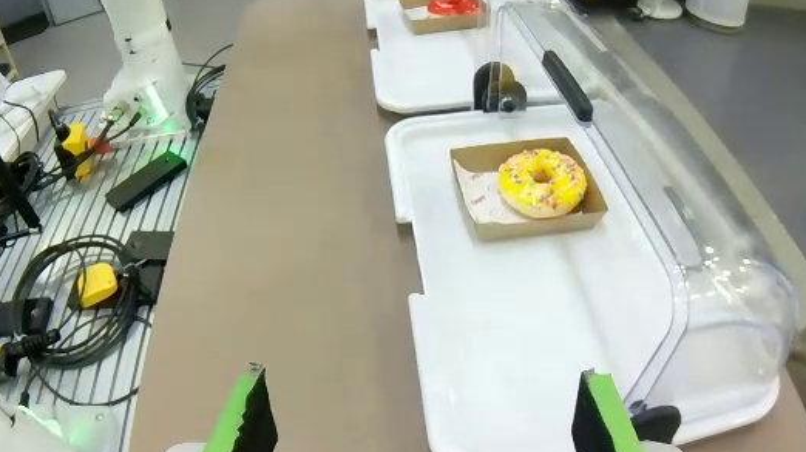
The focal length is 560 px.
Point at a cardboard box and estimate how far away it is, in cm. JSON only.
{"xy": [479, 159], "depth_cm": 63.1}
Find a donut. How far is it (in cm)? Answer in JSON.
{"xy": [541, 182], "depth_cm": 59.9}
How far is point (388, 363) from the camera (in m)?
0.475
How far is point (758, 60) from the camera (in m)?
2.594
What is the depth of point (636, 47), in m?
2.652
